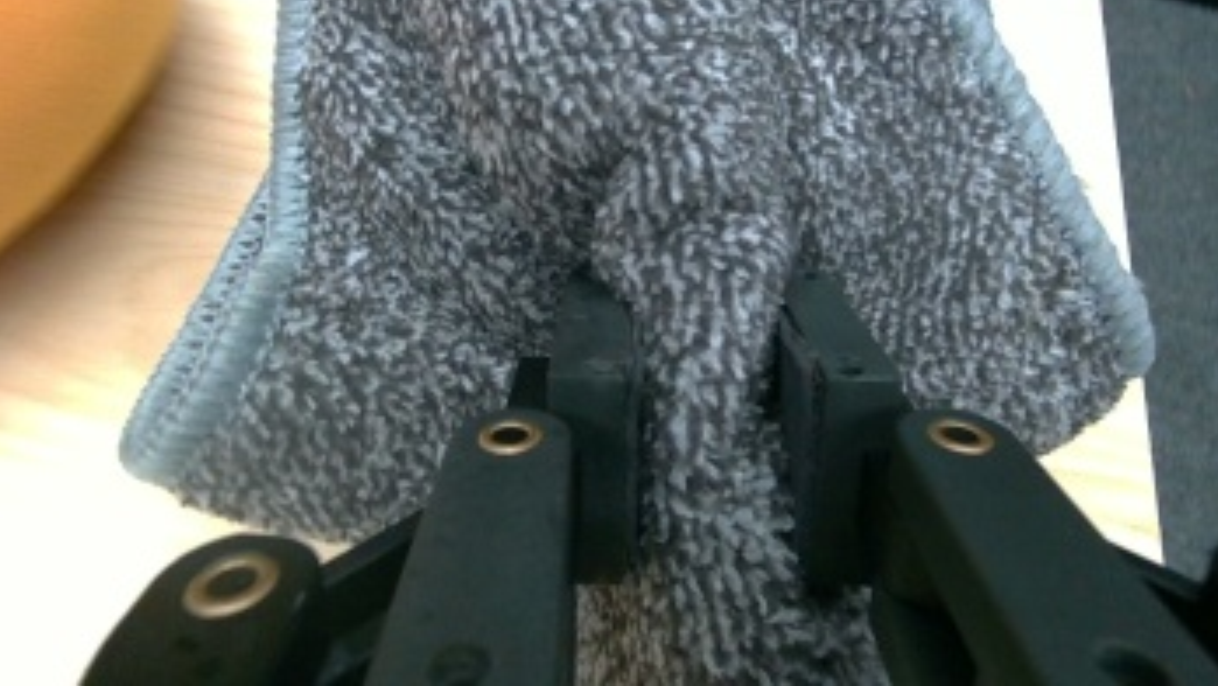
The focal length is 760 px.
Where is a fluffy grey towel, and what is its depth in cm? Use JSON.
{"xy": [645, 64], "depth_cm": 9.4}
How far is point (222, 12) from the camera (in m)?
0.191
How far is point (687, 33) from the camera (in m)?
0.096
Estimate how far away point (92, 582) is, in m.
0.137
